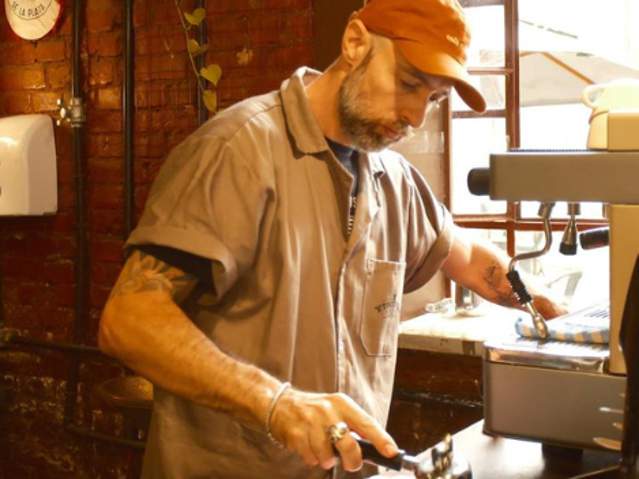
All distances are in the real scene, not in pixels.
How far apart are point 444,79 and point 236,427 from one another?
2.49 ft

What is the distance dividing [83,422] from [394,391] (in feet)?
3.96

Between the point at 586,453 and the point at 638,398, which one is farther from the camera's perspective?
the point at 586,453

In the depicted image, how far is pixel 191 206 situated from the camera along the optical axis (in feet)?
5.63

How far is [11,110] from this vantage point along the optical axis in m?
3.49

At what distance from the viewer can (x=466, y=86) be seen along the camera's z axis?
1907 mm

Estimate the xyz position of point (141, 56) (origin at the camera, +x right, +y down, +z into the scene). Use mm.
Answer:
(-560, -577, 3146)

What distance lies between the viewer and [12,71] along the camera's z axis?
3.48 metres

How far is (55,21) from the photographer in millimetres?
3307

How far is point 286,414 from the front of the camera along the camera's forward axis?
142cm

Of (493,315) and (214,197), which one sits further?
(493,315)

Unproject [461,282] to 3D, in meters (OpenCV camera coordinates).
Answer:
(0.32, 0.10, 2.27)

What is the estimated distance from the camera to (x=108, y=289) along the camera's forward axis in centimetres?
329

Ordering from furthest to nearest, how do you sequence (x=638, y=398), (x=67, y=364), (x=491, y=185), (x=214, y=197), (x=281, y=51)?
(x=67, y=364)
(x=281, y=51)
(x=214, y=197)
(x=491, y=185)
(x=638, y=398)

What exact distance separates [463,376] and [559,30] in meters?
1.17

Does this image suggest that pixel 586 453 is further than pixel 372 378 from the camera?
No

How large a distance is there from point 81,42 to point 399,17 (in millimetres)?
1717

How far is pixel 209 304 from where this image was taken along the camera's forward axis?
1796mm

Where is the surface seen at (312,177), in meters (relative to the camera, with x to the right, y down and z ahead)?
(-0.01, -0.12, 1.88)

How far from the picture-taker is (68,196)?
11.0 ft

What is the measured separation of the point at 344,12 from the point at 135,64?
792 millimetres

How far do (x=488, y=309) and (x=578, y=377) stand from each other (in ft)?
5.07

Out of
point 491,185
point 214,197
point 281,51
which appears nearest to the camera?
point 491,185
